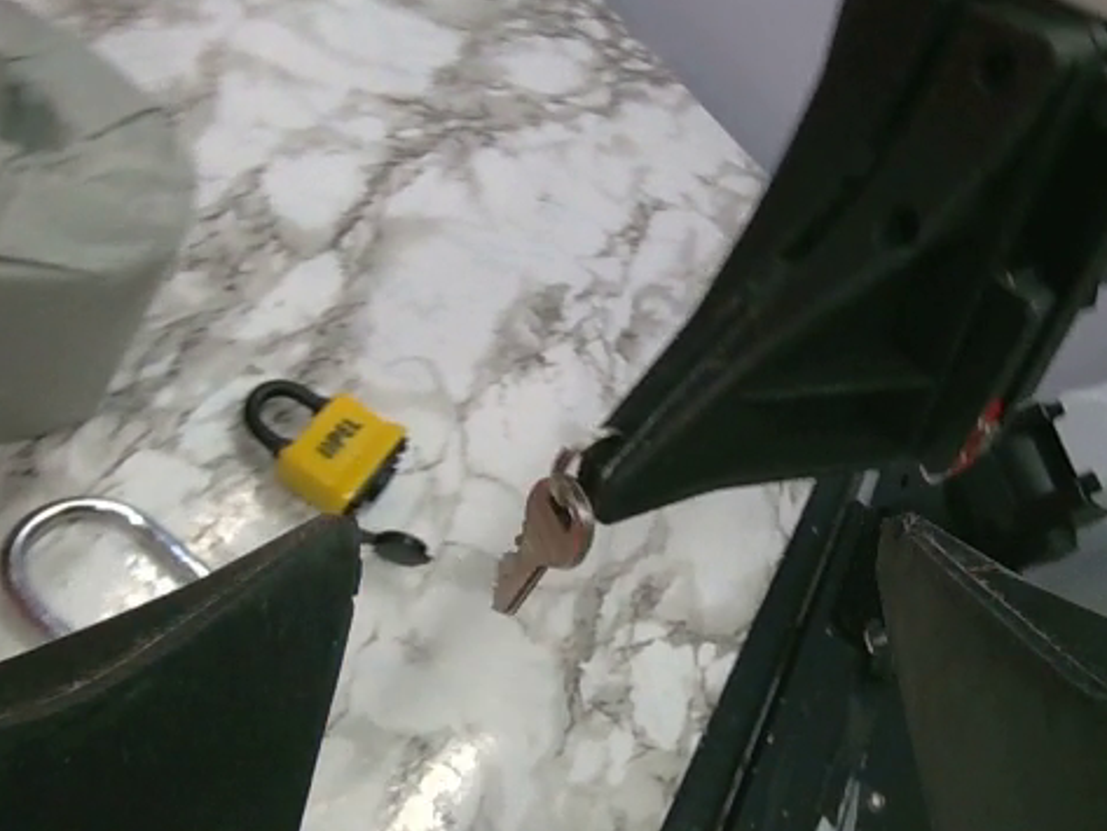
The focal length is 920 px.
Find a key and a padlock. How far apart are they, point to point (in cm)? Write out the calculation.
Key: pixel (558, 530), depth ~ 18.4 cm
Padlock: pixel (338, 464), depth ~ 37.7 cm
Gap in the image plane ~ 11.1 cm
Depth gap = 37.7 - 18.4 = 19.3 cm
Total distance = sqrt(gap in the image plane**2 + depth gap**2) = sqrt(11.1**2 + 19.3**2) = 22.3 cm
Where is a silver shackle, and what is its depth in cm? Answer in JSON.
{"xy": [167, 551], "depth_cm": 34.2}
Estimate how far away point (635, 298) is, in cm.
59.2
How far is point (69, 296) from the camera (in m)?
0.264
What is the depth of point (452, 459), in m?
0.447
